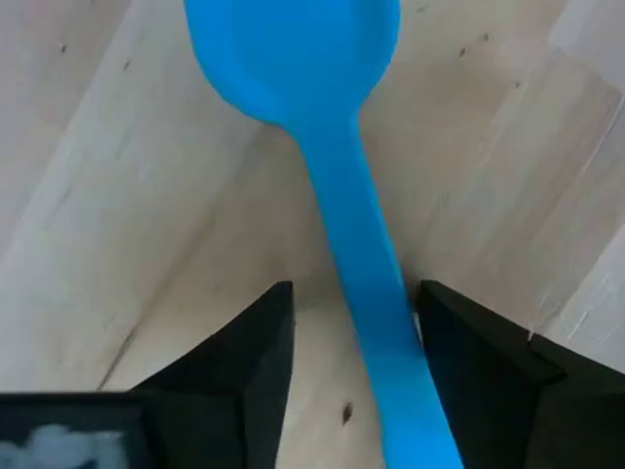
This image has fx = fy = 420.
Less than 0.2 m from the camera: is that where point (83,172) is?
yep
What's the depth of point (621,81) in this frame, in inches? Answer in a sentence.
Point (621,81) is at a depth of 4.0 in.
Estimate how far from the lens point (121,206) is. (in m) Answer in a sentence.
The range from the camera to point (121,206) is 0.110 m.
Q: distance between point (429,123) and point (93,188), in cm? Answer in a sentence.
The distance from point (429,123) to point (93,188) is 8.6 cm.
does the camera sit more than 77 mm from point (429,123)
yep
